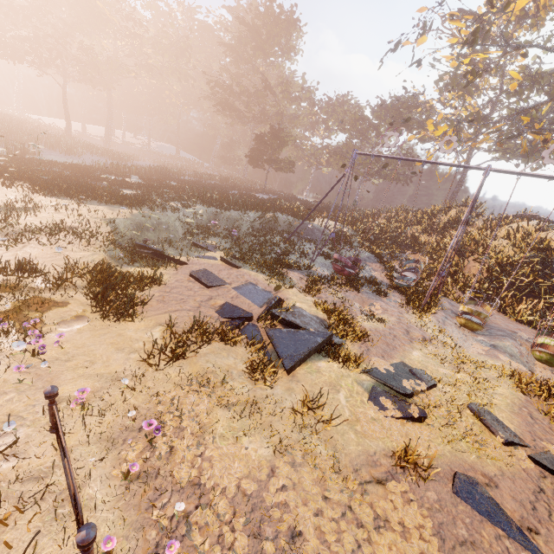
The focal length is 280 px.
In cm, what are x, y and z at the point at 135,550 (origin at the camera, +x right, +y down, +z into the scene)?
(-151, 292, 296)

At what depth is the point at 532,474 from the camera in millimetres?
5285

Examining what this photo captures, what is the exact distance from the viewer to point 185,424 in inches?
173

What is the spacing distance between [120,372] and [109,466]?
5.93 feet

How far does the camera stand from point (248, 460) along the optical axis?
4070 millimetres

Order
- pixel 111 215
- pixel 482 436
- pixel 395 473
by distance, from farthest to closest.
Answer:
pixel 111 215
pixel 482 436
pixel 395 473

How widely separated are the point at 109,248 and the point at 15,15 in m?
47.8

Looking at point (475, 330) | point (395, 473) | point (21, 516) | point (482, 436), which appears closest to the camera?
point (21, 516)

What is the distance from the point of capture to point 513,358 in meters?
10.1

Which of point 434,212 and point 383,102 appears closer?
point 434,212

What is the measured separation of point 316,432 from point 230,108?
48.6m

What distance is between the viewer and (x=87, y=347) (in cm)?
562

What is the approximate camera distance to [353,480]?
443 centimetres

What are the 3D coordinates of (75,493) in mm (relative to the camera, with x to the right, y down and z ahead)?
(-1974, 2127, 2717)

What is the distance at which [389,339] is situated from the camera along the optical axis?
9133 mm

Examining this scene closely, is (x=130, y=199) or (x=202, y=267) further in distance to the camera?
(x=130, y=199)

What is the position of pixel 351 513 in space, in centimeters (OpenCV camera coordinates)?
(103, 330, 386)

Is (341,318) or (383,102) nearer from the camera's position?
(341,318)

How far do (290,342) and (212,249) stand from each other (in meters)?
8.41

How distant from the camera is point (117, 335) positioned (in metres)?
6.14

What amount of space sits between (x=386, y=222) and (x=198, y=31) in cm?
6144

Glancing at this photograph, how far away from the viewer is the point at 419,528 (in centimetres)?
402

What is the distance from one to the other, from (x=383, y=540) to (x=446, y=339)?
800cm
